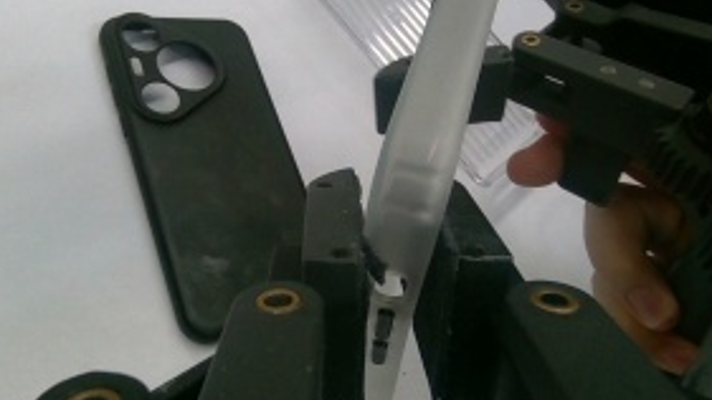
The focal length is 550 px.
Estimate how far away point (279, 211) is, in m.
0.26
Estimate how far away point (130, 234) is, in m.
0.23
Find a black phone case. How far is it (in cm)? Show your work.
Position in the image: (211, 153)
Edges: (139, 186), (285, 144)
Span in pixels = √((285 - 139)² + (186 - 144)²) = 152 px
True span ≈ 7.5 cm
Distance = focal length × true span / span in pixels = 550 × 7.5 / 152 = 27.1 cm
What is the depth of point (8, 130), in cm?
23.0
